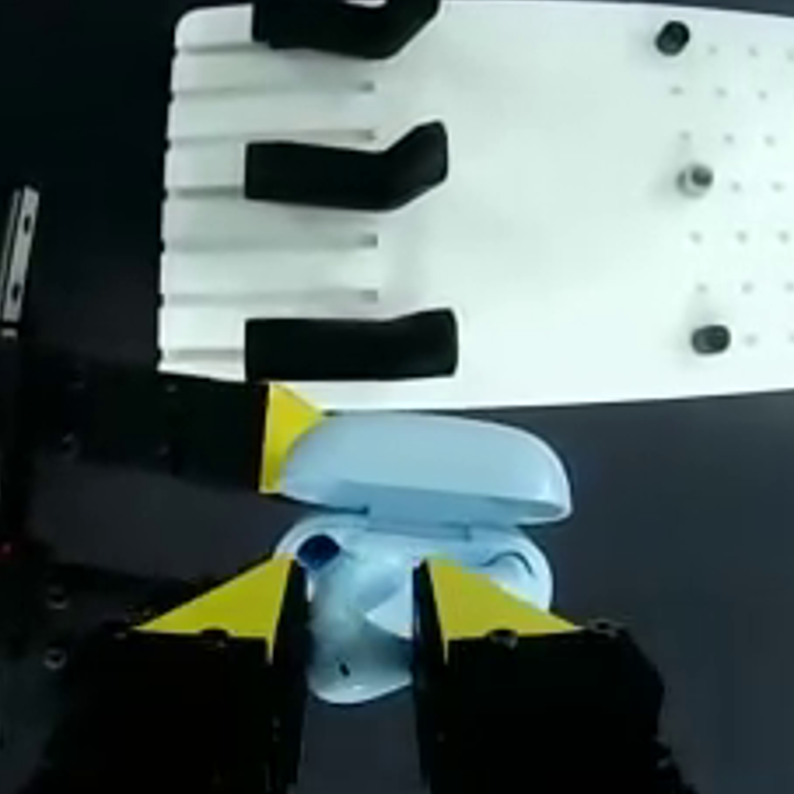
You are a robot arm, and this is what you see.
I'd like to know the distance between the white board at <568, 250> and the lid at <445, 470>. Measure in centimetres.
16.5 cm

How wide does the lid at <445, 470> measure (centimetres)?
1.8 cm

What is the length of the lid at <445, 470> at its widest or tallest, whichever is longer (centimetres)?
4.6 cm

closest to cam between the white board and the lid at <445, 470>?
the lid

